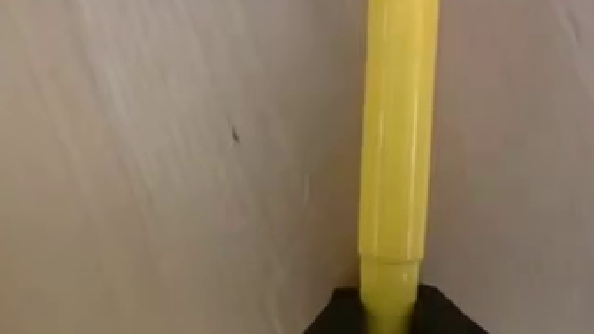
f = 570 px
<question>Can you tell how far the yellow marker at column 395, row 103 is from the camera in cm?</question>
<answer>approx. 8.9 cm</answer>
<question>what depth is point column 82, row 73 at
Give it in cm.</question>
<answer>approx. 9.2 cm</answer>
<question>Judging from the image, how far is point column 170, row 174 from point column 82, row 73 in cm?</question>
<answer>approx. 2.0 cm</answer>
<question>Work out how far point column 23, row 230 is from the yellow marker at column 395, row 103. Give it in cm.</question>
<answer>approx. 6.2 cm</answer>
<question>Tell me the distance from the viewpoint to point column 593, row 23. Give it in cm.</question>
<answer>approx. 8.9 cm</answer>
